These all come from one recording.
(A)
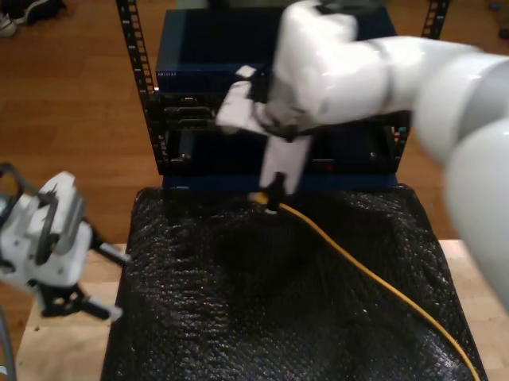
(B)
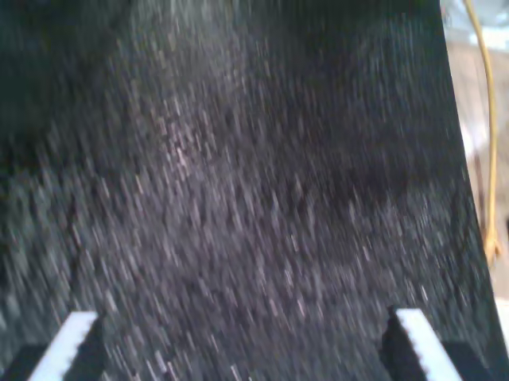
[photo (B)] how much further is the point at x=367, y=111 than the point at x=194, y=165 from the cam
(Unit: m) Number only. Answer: 0.056
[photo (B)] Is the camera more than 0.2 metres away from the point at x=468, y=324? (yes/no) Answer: yes
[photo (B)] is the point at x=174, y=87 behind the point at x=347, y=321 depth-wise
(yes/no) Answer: yes
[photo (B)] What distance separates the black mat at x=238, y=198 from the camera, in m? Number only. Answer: 0.314
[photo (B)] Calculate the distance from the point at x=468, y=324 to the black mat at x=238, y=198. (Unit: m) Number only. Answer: 0.168
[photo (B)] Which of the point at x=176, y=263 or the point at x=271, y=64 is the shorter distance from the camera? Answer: point at x=176, y=263
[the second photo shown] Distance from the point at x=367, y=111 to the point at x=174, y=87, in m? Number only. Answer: 0.146
